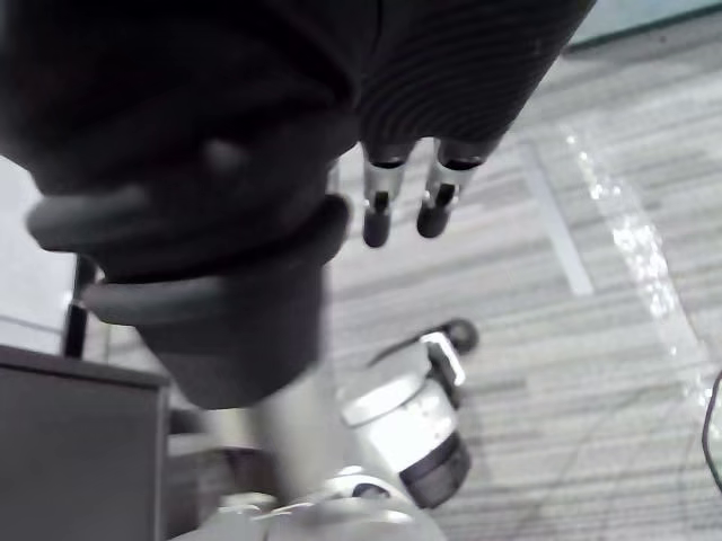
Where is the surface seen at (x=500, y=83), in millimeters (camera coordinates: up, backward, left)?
(38, -64, -29)

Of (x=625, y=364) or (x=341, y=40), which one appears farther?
(x=625, y=364)

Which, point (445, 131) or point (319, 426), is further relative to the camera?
point (319, 426)

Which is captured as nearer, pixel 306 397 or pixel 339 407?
pixel 306 397

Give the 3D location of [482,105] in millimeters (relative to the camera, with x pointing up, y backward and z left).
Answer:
(37, -71, -27)

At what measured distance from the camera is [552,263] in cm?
53.3

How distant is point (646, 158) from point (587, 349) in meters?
0.34

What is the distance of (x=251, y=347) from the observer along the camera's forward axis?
0.08 m

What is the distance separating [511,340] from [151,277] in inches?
21.15

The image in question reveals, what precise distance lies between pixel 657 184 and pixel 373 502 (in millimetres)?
640

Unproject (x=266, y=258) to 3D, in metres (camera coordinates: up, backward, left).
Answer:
(0.005, -0.063, 0.016)

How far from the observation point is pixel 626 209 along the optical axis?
0.53 metres

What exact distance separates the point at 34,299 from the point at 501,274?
0.86m

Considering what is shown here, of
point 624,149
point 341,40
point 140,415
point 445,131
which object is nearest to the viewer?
point 341,40

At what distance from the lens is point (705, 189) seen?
0.51 meters

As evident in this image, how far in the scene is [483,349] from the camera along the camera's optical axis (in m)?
0.52

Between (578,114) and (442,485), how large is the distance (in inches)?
26.02

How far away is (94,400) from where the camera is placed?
0.29 m

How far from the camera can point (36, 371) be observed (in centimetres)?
25.6

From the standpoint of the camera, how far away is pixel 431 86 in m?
0.07

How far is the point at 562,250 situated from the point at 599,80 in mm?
346

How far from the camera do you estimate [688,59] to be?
57.6 cm

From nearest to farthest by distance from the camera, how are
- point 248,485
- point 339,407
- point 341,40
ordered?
1. point 341,40
2. point 248,485
3. point 339,407
